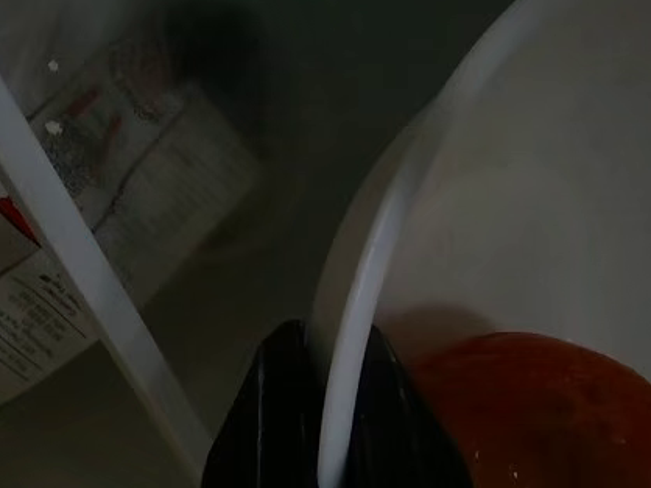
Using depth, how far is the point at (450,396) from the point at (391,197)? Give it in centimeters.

6.6 cm

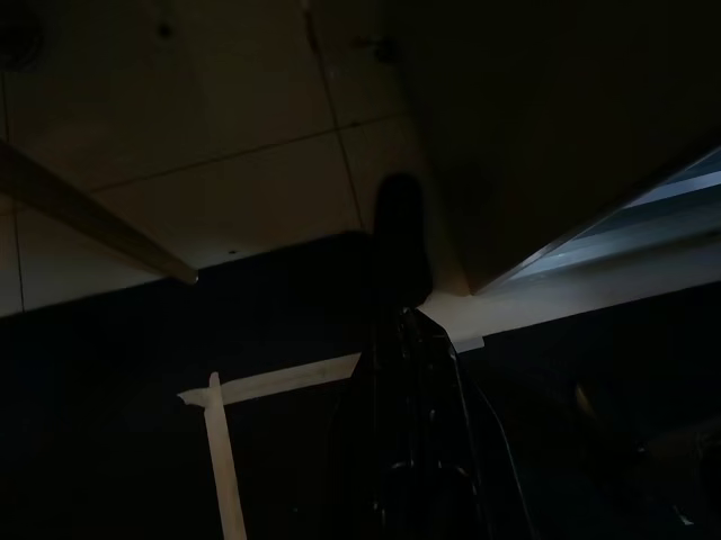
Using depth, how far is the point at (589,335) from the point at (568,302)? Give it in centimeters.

5.3 cm

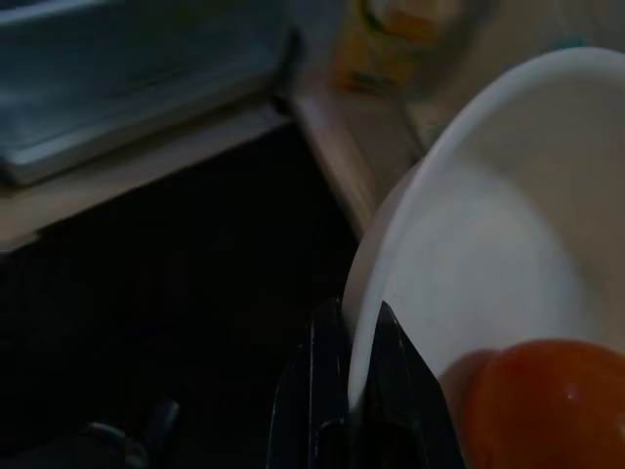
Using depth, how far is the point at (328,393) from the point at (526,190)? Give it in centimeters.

10.8 cm

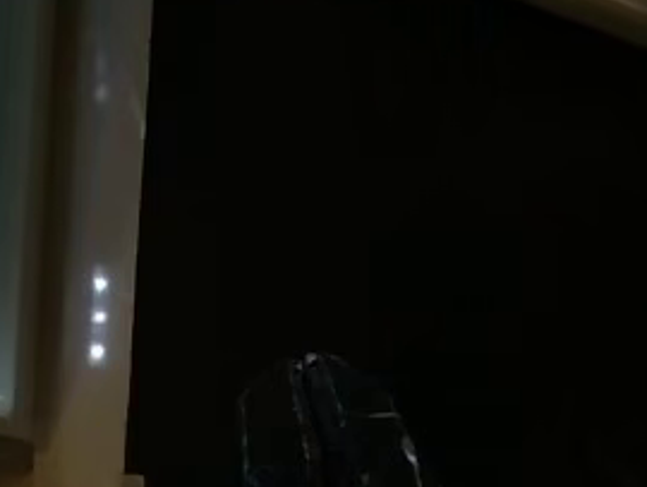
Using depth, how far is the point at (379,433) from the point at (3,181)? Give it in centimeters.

52.8 cm

